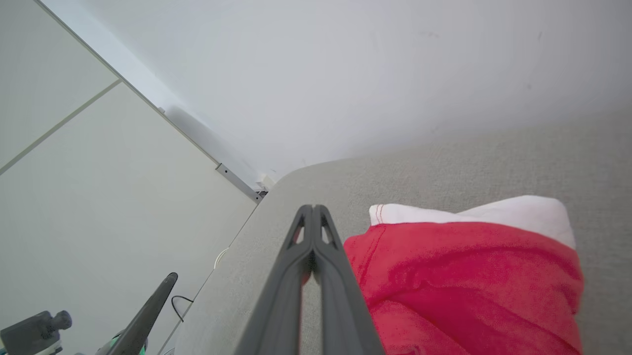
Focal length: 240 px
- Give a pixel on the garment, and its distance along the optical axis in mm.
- (464, 280), 150 millimetres
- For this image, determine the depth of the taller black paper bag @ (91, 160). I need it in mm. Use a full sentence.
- I can't spot any taller black paper bag.
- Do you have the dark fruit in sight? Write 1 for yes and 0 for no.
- 0
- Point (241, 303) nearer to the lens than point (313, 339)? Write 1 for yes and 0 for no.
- 0
